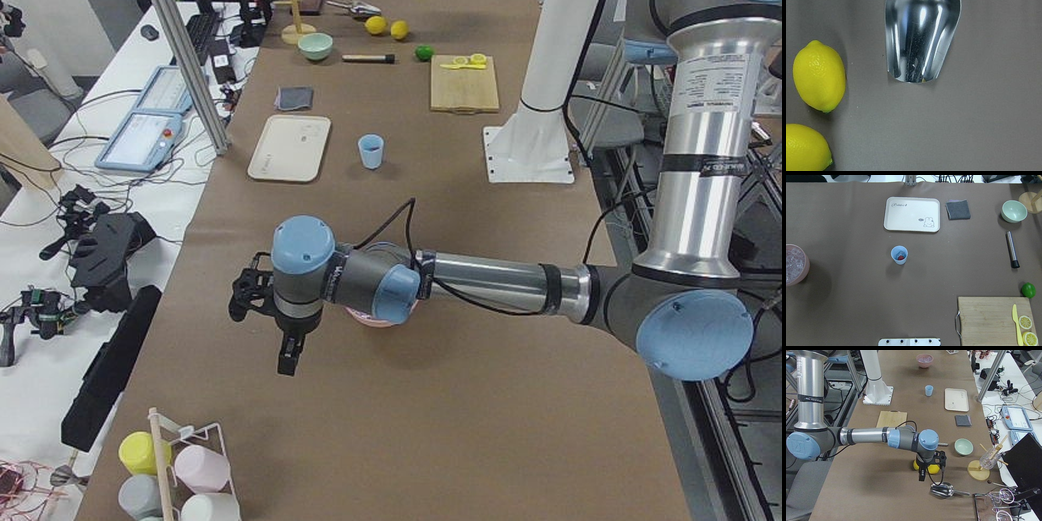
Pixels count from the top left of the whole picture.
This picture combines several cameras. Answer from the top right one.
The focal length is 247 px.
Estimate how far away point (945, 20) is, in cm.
32.6
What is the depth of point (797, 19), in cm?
35.5
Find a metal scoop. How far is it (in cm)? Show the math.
Pixel: (923, 25)
Endpoints: (885, 20), (958, 20)
Apparent size = 958 - 885 = 73 px
Actual size ≈ 9.6 cm
Distance from the camera = focal length * actual size / apparent size = 247 * 9.6 / 73 = 32.5 cm
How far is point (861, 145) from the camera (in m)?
0.369
